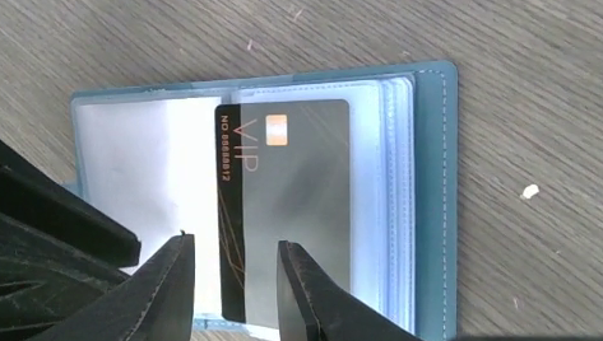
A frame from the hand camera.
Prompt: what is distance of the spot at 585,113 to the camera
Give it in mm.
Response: ~178 mm

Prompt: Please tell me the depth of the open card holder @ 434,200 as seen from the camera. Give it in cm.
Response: ~19.1 cm

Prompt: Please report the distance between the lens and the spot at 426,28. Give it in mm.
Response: ~194 mm

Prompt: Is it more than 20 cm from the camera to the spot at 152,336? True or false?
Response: false

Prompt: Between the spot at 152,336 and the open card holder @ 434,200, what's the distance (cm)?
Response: ~12.8 cm

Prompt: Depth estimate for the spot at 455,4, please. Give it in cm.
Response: ~18.9 cm

